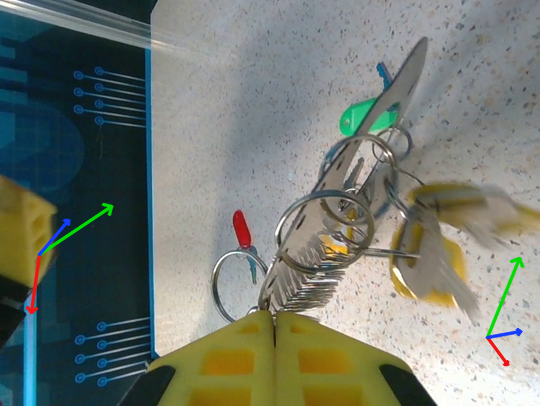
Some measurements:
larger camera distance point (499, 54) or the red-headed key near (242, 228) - The red-headed key near (242, 228)
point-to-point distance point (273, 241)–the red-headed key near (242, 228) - 6.0 centimetres
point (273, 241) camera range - 32.3 centimetres
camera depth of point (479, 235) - 17.1 centimetres
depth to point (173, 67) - 57.1 centimetres
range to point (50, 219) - 16.7 centimetres
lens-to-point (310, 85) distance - 28.1 centimetres
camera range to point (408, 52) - 20.5 centimetres
